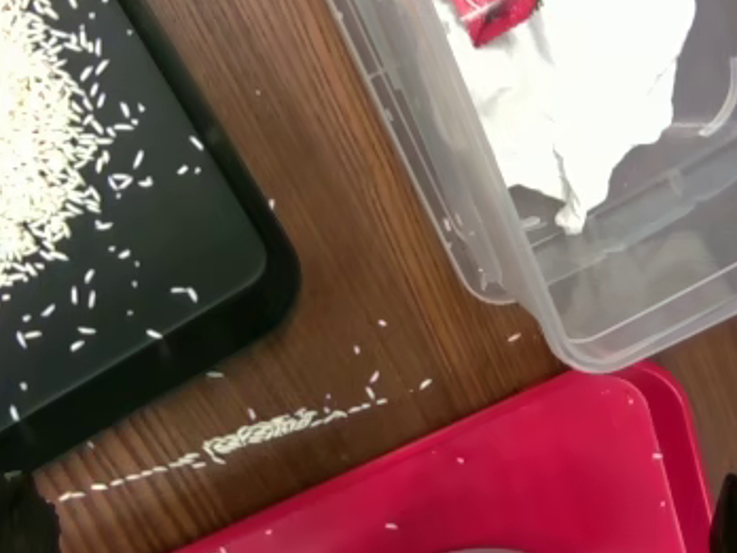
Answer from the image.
lateral offset of the red tray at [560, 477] from the gripper fingers? I need it in inches.
right: 3.6 in
Quick check: fingertips to the red tray, along the approach axis, how far? I need it in inches.
7.8 in
